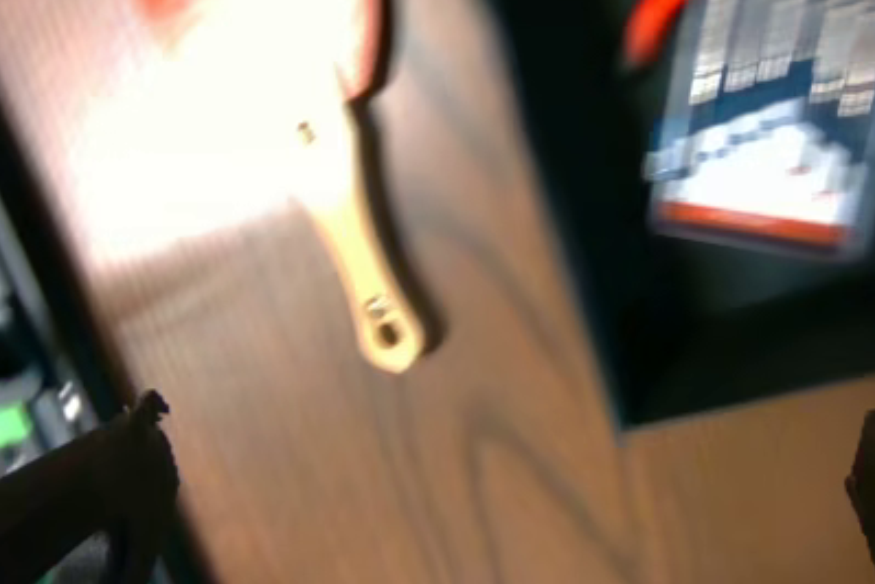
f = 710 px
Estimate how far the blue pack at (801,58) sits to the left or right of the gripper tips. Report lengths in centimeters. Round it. 10cm to the right
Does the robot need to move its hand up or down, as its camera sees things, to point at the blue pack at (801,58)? up
